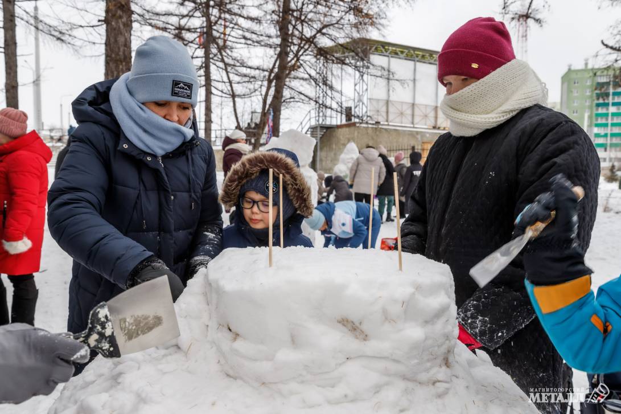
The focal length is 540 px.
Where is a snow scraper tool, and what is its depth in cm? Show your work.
Position in the image: (510, 250)
Edges: (475, 280), (583, 189)
Span in the image = sqrt((583 - 475)^2 + (280 - 189)^2) = 141 px
Physical span ≈ 27.5 cm
Distance = focal length * physical span / span in the image = 540 * 27.5 / 141 = 105.3 cm
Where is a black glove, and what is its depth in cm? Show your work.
Position in the image: (555, 236)
Edges: (552, 283), (554, 176)
Span in the image = sqrt((554 - 552)^2 + (283 - 176)^2) = 107 px
Physical span ≈ 21.0 cm
Distance = focal length * physical span / span in the image = 540 * 21.0 / 107 = 106.0 cm
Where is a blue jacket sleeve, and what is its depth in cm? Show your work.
Position in the image: (86, 211)
Edges: (74, 133), (122, 287)
Span in the image = sqrt((122 - 74)^2 + (287 - 133)^2) = 161 px
Physical span ≈ 39.7 cm
Distance = focal length * physical span / span in the image = 540 * 39.7 / 161 = 133.2 cm
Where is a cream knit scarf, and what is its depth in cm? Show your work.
Position in the image: (493, 99)
Edges: (449, 120), (538, 77)
Span in the image = sqrt((538 - 449)^2 + (120 - 77)^2) = 99 px
Physical span ≈ 27.1 cm
Distance = focal length * physical span / span in the image = 540 * 27.1 / 99 = 147.8 cm
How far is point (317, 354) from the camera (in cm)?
97.0
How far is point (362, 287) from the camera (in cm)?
97.5
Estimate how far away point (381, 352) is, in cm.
97.5
